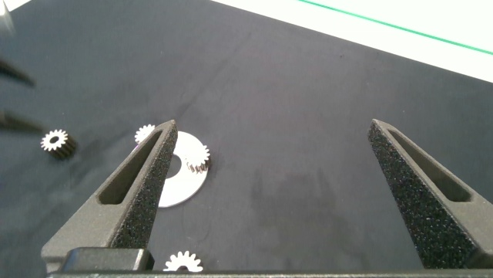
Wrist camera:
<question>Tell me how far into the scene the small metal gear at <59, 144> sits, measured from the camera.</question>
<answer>approx. 16.6 in</answer>
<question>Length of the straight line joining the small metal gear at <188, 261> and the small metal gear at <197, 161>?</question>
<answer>approx. 5.8 in</answer>
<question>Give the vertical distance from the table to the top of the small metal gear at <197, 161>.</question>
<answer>approx. 1.4 in</answer>
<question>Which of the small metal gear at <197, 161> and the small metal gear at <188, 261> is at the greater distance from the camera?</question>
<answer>the small metal gear at <197, 161></answer>
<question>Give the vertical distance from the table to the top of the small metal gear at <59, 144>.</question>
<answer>approx. 1.1 in</answer>
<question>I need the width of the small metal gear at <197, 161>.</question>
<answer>approx. 1.6 in</answer>
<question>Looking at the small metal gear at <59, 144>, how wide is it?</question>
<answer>approx. 2.0 in</answer>
